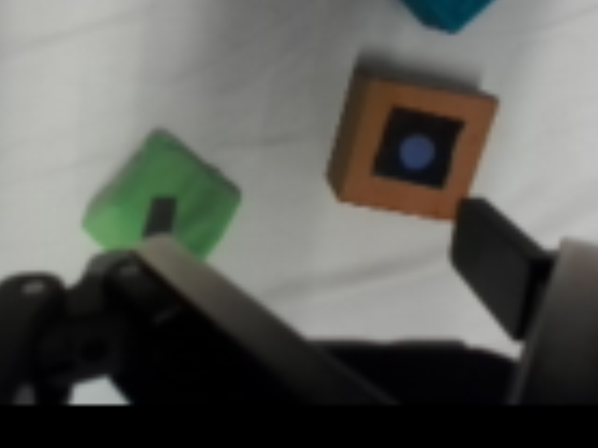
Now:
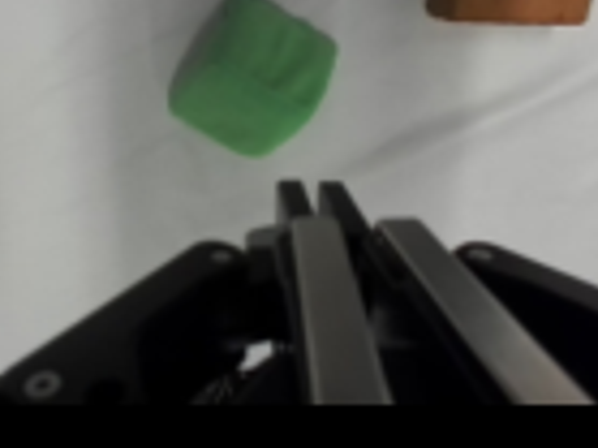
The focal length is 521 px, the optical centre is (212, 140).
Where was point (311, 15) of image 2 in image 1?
[223, 165]
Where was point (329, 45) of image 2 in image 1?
[233, 195]
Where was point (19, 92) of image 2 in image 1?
out of view
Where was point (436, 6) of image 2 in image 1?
[333, 180]
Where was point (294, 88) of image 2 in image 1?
[190, 233]
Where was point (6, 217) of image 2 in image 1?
out of view
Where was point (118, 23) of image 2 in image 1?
[47, 144]
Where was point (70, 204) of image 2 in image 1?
out of view
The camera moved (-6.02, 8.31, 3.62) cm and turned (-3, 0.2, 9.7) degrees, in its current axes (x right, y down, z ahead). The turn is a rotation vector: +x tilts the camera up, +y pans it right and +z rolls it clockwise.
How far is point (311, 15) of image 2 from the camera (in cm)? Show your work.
Same point in image 1: (223, 165)
Lens distortion: small
With the camera's turn undone = (223, 165) rotated by (3, -0.2, -9.7) degrees = (223, 136)
Parallax in y = 136 − 15 = 121 px
Pixels from centre = 136 − 140 = -4 px
Depth = (focal length × move down − pixels from centre × move ahead) ÷ parallax = (521 × 8.31 − (-4) × 3.62) ÷ 121 = (4329.51 − (-14.48)) ÷ 121 = 4343.99 ÷ 121 = 35.9 cm
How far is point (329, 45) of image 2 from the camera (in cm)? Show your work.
Same point in image 1: (233, 195)
Lens distortion: small
With the camera's turn undone = (233, 195) rotated by (3, -0.2, -9.7) degrees = (238, 164)
Parallax in y = 164 − 45 = 119 px
Pixels from centre = 164 − 140 = 24 px
Depth = (focal length × move down − pixels from centre × move ahead) ÷ parallax = (521 × 8.31 − 24 × 3.62) ÷ 119 = (4329.51 − 86.88) ÷ 119 = 4242.63 ÷ 119 = 35.7 cm
